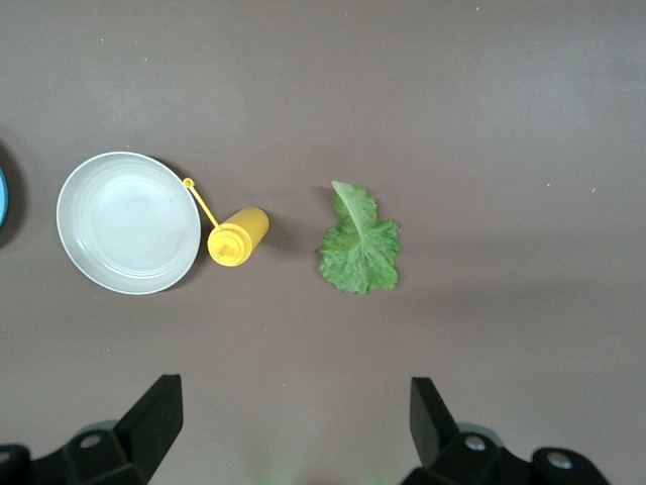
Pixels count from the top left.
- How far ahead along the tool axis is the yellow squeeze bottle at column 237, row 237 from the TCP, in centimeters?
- Approximately 25.0 cm.
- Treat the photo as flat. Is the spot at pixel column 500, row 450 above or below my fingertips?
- Below.
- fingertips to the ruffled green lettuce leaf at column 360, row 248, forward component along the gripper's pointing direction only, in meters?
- Approximately 0.378 m.
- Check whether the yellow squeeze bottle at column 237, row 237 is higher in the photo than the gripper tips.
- Yes.
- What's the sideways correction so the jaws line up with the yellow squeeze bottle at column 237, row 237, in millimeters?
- Left: 78 mm.
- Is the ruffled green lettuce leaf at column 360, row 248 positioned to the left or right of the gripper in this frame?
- Right.
